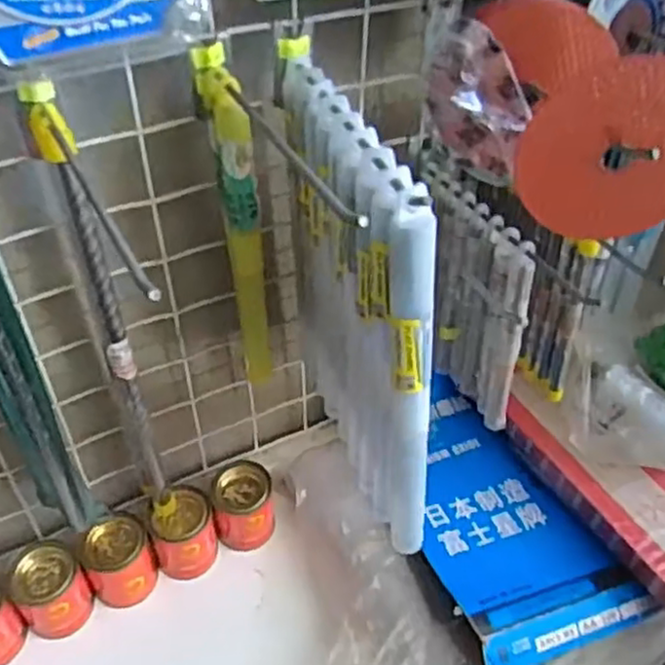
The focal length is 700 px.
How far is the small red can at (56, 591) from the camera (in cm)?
57.6
